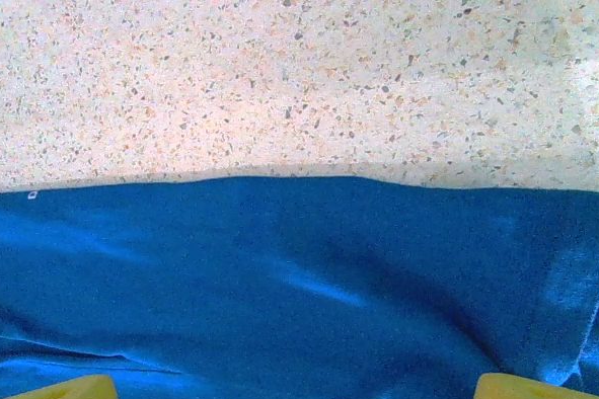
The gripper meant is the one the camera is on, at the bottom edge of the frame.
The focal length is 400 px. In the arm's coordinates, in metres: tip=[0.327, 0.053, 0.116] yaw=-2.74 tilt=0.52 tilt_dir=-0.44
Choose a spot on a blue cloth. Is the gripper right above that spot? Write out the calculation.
Blue cloth: at (297, 304)
Going straight down, the gripper lands at: (367, 305)
Gap right in the image ≈ -0.036 m
Gap up in the image ≈ -0.003 m
Image right, in the arm's axes = (cos(yaw), sin(yaw)) = (cos(-2.74), sin(-2.74)) = (-0.920, -0.391)
Image up, in the arm's axes = (-sin(yaw), cos(yaw)) = (0.391, -0.920)
Move = gap right · image right + gap up · image up = -0.036 · (-0.920, -0.391) + (-0.003) · (0.391, -0.920) = (0.032, 0.017) m
Target = tip + move = (0.327, 0.053) + (0.032, 0.017) = (0.359, 0.070) m
Distance to move = √(0.032² + 0.017²) = 0.036 m
Lined up (within 0.02 m)? 0.036 ≥ 0.02, so no
